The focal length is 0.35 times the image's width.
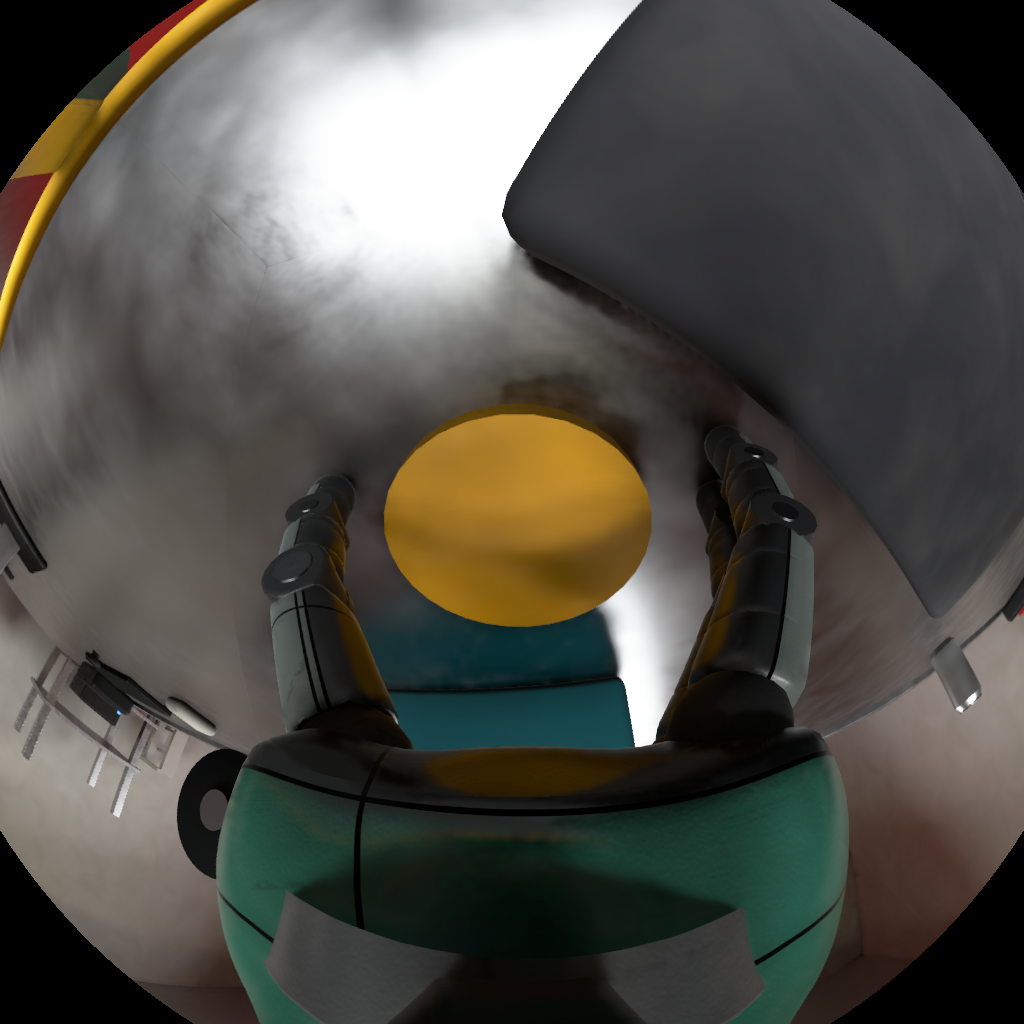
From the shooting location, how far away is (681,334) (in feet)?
0.23

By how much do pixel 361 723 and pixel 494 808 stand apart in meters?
0.03

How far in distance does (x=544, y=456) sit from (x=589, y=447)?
0.048 feet

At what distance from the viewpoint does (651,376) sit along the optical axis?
0.354 feet

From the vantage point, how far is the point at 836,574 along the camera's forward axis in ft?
0.54

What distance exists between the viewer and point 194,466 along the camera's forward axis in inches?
5.10

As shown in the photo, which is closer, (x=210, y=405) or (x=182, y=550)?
(x=210, y=405)

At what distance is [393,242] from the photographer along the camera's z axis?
0.08m

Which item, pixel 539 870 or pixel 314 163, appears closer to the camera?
pixel 539 870

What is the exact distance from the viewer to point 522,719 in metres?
0.20

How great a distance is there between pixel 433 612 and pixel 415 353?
0.414ft

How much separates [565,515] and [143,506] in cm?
25.3

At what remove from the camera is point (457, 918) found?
0.049 feet

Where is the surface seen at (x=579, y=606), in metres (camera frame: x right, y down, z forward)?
(0.030, 0.042, 0.155)

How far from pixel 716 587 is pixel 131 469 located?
290 millimetres

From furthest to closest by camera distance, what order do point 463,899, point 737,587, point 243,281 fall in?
point 243,281 → point 737,587 → point 463,899

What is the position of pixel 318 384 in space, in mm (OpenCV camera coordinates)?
(-68, -45, 111)

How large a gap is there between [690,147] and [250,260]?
0.13m

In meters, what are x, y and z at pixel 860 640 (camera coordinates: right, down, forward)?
(0.339, 0.125, 0.221)

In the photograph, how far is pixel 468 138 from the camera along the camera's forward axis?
0.06 metres

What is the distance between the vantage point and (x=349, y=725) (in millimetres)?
46

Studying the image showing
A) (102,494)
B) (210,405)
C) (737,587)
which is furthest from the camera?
(102,494)
